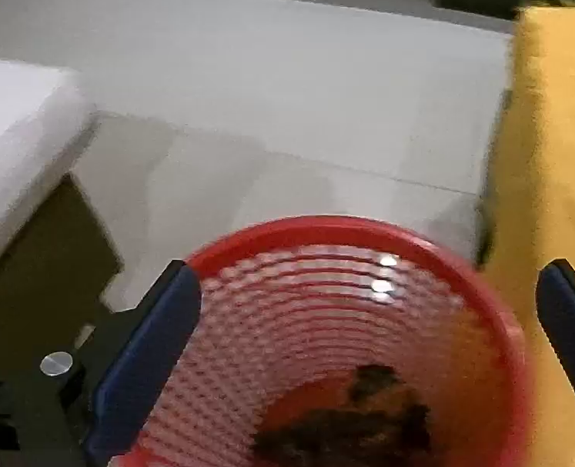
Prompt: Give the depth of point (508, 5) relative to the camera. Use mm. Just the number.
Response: 1171

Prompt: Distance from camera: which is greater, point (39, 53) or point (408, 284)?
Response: point (39, 53)

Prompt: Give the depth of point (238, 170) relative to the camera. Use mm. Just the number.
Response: 906

